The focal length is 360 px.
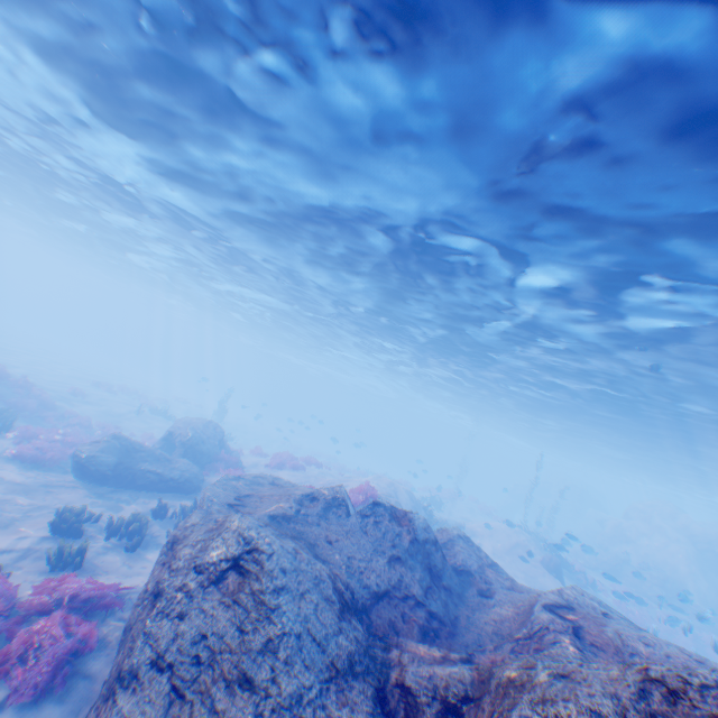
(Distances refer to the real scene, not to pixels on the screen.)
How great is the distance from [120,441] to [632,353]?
22.0 m

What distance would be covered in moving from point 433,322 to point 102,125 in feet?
56.8

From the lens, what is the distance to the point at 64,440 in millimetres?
17422

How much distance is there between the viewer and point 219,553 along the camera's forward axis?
19.1 feet

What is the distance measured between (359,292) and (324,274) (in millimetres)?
2230

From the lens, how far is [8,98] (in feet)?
48.3

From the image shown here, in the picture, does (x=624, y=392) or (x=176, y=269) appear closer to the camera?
(x=624, y=392)

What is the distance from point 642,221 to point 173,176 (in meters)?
17.3

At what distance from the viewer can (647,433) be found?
84.7 ft

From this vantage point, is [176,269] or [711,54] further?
[176,269]

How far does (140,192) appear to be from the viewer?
18938 mm

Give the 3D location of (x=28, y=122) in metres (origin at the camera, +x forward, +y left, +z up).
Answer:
(16.17, 14.88, 10.64)

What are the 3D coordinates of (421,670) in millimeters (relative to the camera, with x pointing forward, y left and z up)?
(4512, -783, -3913)

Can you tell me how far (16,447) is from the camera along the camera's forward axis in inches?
591

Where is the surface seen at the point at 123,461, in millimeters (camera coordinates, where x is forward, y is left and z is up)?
(14836, 9713, -4242)

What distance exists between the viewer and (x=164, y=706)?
4.39 metres

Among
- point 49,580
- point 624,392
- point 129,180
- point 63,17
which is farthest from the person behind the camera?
point 624,392

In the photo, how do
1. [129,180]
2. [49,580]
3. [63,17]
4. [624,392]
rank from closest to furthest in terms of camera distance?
[49,580] < [63,17] < [129,180] < [624,392]

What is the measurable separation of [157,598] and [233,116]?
12019 millimetres

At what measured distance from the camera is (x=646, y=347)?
1423cm

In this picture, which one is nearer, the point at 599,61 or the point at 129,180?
the point at 599,61

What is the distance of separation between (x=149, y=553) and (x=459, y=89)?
47.9 feet

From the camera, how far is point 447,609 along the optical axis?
7.43 meters
